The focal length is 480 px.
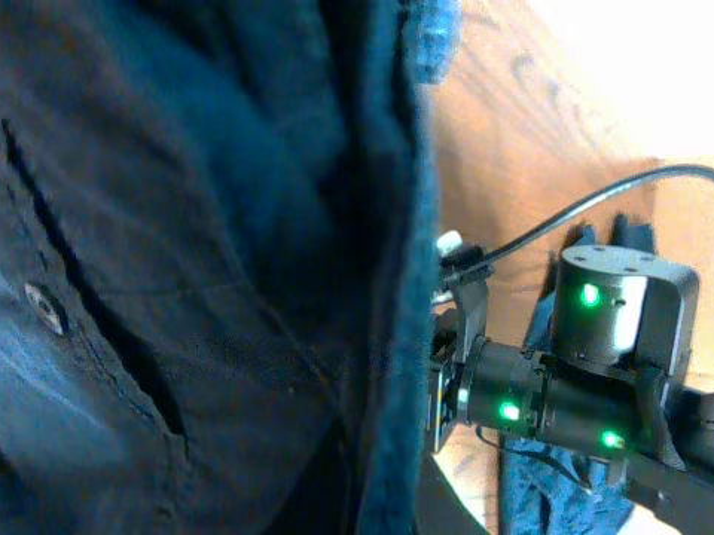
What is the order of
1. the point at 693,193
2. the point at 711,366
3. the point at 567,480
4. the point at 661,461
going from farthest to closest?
1. the point at 693,193
2. the point at 711,366
3. the point at 567,480
4. the point at 661,461

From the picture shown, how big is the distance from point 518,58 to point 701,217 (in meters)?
0.534

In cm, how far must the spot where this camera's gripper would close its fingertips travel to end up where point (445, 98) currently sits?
42.9

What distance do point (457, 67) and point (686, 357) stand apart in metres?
0.348

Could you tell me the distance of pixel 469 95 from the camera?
493mm

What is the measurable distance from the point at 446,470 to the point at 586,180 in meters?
0.469

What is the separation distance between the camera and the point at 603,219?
0.738 meters

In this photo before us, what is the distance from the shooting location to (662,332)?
0.227 m

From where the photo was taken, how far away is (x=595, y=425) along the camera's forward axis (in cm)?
25.5

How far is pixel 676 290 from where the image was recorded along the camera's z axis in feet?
0.717

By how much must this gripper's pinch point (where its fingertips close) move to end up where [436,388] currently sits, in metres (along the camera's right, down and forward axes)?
(0.046, 0.039, 0.193)

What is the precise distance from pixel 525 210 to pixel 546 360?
0.337 m

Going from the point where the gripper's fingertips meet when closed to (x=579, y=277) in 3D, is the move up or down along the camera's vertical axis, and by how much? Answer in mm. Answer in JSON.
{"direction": "up", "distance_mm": 29}

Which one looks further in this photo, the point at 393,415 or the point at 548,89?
the point at 548,89

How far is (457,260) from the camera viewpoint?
299 millimetres

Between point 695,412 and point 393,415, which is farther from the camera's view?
point 695,412

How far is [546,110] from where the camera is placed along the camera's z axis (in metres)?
0.608

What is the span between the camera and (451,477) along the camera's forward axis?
1.618ft

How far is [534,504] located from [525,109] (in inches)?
18.85

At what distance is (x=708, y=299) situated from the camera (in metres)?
0.800

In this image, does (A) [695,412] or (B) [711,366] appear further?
(B) [711,366]

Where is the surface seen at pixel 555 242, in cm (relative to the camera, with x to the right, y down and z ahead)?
(26.6, -3.3, 63.9)

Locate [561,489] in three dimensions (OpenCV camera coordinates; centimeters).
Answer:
(25.9, 28.2, 60.0)

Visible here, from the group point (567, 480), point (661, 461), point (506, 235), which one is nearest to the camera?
point (661, 461)

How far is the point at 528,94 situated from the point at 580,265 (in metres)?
0.404

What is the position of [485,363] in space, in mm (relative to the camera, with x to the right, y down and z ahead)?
(79, 59, 293)
